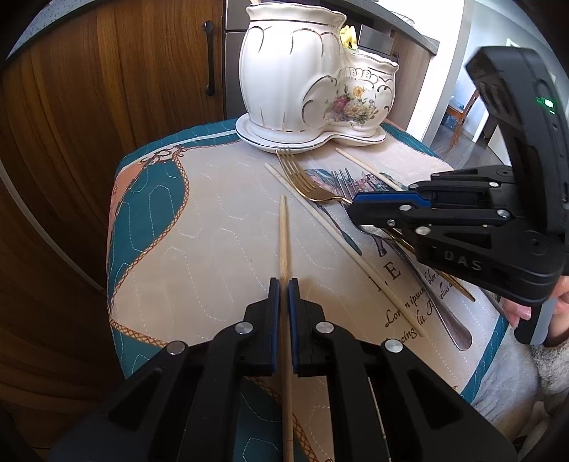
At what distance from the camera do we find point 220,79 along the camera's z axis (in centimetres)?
32.5

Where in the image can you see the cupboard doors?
(107, 89)

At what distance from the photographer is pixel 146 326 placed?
0.335 ft

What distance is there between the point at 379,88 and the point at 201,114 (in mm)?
330

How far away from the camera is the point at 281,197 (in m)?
0.177

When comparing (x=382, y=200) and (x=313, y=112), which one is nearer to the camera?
(x=382, y=200)

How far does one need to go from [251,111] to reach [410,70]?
3.099 ft

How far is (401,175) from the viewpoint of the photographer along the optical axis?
218 millimetres

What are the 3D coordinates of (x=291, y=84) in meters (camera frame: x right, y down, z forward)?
(0.008, -0.115, 0.140)

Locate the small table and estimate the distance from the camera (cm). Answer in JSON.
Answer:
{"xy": [199, 227], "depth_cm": 15.1}

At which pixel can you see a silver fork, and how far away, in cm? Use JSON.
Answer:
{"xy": [343, 185], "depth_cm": 19.5}

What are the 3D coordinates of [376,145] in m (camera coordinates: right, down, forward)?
(0.124, -0.116, 0.251)

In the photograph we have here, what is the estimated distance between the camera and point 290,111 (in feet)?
0.532

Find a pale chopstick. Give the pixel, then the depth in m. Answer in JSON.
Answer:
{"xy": [323, 221], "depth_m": 0.165}

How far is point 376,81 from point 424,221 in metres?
0.155

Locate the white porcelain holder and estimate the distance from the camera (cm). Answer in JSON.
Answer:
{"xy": [306, 78], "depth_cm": 13.7}

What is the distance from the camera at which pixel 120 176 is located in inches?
7.24

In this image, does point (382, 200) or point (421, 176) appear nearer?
point (382, 200)

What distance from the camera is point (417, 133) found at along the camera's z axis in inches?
36.67

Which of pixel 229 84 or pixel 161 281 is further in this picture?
pixel 229 84

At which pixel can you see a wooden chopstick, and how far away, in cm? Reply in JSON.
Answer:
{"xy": [283, 235], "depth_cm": 15.4}

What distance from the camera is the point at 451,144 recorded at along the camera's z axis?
1661 mm

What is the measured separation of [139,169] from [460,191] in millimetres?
277
